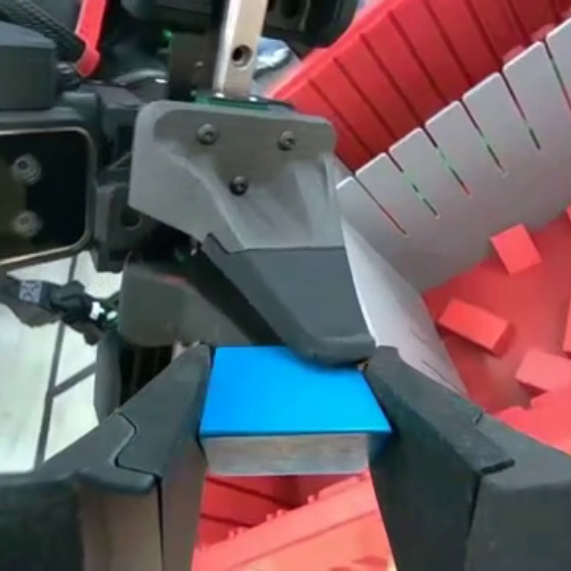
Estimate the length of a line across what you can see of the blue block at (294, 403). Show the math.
Physical size ≈ 2.4 cm
Edges: (294, 356), (294, 475)
Size in the image = 475 - 356 = 119 px
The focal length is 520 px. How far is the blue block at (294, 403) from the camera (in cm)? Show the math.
Distance = focal length * physical size / size in the image = 520 * 2.4 / 119 = 10.5 cm
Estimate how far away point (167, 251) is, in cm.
16.9
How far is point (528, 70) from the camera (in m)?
0.369
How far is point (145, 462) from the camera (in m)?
0.062
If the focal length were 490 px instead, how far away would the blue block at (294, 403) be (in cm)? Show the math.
Distance = focal length * physical size / size in the image = 490 * 2.4 / 119 = 9.9 cm
